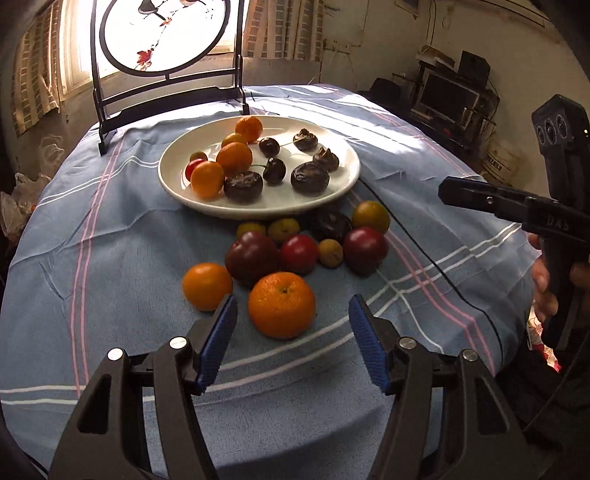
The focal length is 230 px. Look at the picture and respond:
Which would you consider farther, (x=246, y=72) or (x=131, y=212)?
(x=246, y=72)

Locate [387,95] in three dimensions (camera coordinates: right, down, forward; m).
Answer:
(0.578, -0.897, 1.082)

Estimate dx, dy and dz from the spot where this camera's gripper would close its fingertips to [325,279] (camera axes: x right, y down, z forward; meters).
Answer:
(0.028, -0.003, 0.060)

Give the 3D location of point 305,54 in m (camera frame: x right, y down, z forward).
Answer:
(0.066, -0.957, 0.859)

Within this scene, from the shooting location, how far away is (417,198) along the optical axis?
0.938 feet

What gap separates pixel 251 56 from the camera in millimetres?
812

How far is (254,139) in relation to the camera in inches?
12.80

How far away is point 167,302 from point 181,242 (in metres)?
0.060

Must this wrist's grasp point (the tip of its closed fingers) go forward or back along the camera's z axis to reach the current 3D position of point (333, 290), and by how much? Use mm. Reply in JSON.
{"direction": "forward", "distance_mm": 53}

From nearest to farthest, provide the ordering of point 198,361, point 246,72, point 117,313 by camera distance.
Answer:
point 198,361 → point 117,313 → point 246,72

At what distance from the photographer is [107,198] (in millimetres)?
230

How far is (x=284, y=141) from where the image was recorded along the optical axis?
340 mm

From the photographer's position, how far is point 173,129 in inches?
15.35

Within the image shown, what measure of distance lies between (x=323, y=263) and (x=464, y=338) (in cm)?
14.6

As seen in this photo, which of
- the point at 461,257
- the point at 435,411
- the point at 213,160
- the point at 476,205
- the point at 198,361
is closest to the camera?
the point at 198,361

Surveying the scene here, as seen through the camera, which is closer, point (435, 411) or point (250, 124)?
point (435, 411)

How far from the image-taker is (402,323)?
0.158m

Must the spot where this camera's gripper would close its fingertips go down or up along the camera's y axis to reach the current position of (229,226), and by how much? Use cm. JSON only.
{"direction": "up", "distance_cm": 5.1}

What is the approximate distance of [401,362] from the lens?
0.216 feet

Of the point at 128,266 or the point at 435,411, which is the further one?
the point at 128,266

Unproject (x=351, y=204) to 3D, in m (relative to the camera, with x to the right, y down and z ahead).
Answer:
(0.071, -0.046, 0.265)

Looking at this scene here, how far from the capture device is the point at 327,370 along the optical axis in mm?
138

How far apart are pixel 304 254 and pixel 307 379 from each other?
94mm

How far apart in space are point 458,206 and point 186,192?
260 mm

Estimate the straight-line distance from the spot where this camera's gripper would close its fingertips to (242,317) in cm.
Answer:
5.2

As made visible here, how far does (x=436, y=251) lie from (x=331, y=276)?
132 mm
